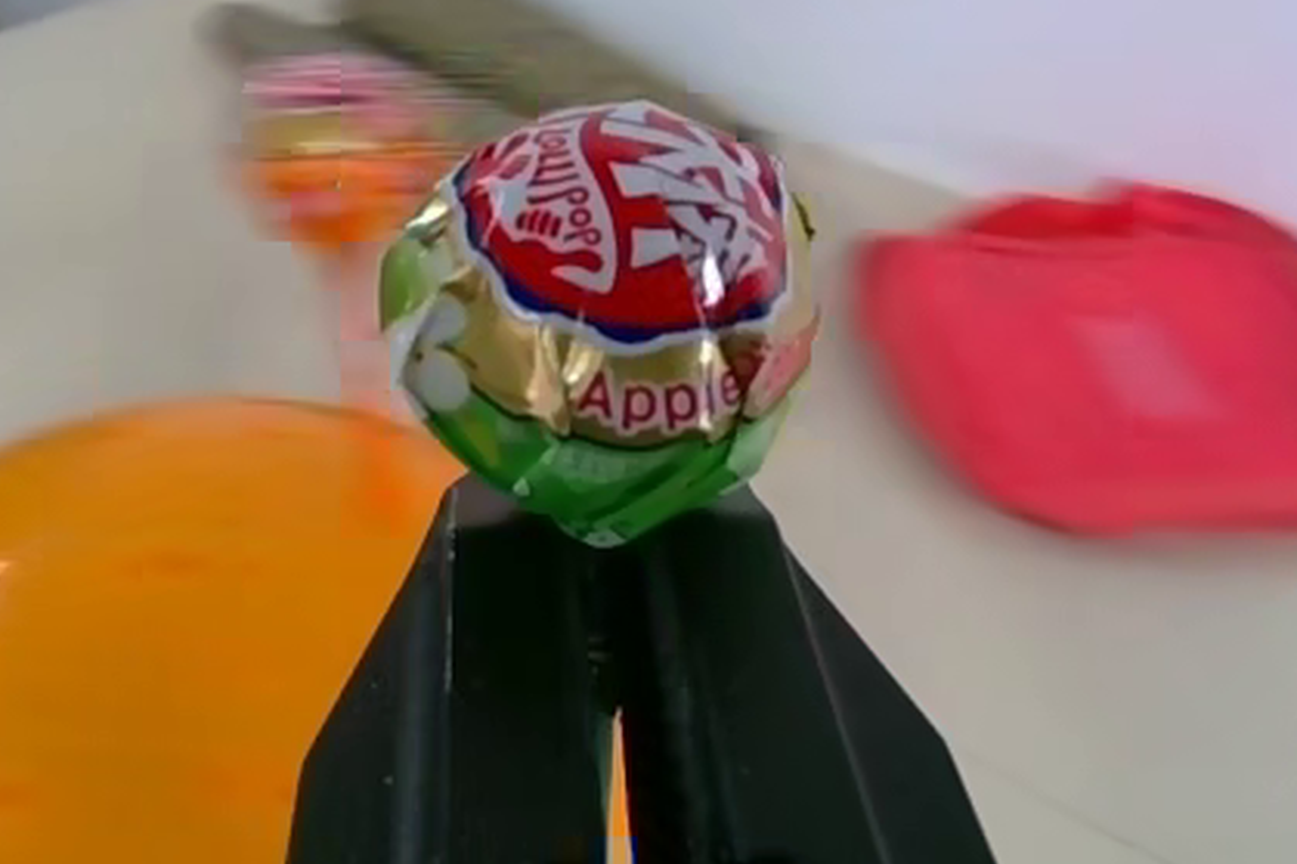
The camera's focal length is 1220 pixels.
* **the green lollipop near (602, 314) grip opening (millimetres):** 26
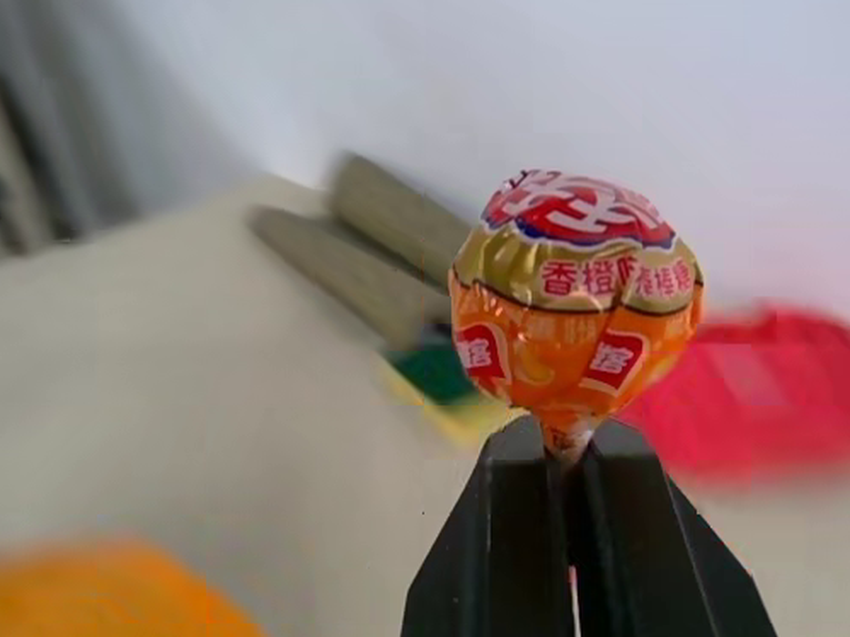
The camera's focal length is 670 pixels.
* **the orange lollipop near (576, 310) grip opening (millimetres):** 31
